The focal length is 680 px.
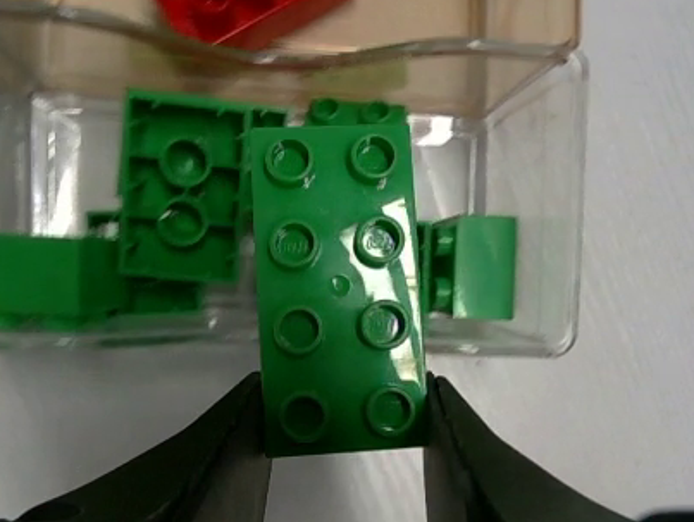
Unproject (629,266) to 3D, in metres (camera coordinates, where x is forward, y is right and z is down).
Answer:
(0.246, 0.105, 0.002)

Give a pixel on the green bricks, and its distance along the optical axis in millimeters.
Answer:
(185, 202), 185 millimeters

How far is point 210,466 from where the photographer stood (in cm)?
9.3

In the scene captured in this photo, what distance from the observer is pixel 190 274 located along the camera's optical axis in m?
0.19

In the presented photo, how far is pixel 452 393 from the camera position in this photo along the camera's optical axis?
129mm

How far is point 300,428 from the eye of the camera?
4.93 inches

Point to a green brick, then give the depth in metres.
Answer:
(343, 297), 0.129 metres

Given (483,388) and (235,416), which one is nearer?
(235,416)

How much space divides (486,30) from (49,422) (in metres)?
0.20

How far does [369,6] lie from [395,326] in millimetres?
152

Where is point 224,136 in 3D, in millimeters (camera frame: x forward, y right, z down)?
(185, -33, -33)

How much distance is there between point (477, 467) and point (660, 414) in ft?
0.60

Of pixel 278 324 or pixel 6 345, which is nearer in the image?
pixel 278 324

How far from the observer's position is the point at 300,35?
0.783 feet

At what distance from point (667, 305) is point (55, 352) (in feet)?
0.71

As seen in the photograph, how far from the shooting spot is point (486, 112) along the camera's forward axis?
0.772 feet

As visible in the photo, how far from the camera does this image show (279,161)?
5.23 inches

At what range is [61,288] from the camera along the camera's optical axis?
6.52 inches

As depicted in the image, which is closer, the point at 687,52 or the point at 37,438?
the point at 37,438
